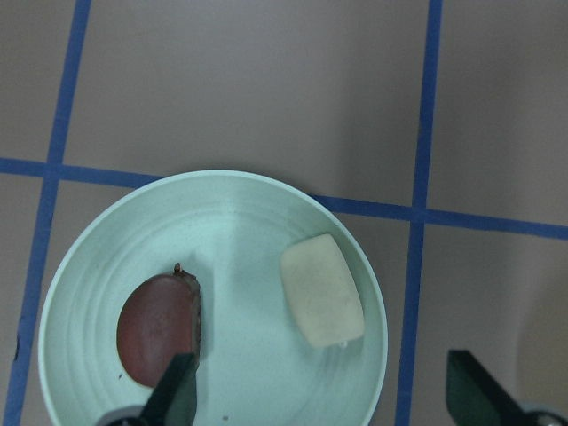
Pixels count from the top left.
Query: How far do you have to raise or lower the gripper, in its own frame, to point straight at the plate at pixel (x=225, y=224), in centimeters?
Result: up: 4.0 cm
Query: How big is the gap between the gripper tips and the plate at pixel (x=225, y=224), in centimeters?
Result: 12.5 cm
